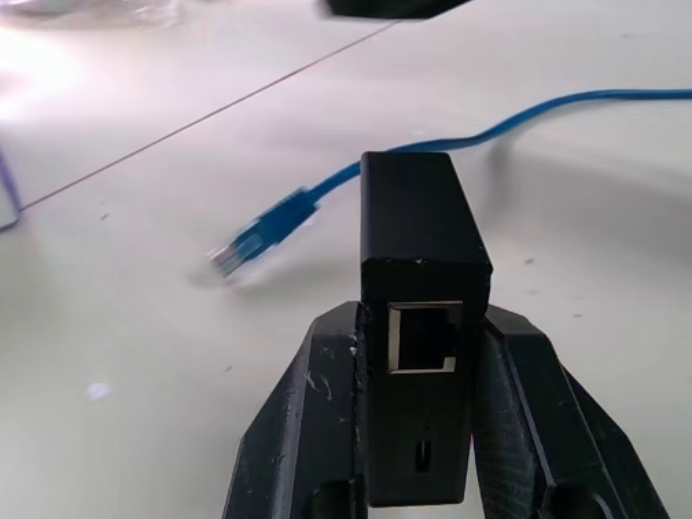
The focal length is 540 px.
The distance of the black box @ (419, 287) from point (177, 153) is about 20.4cm.
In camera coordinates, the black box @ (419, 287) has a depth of 8.1cm.
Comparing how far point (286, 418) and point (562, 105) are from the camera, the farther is point (562, 105).
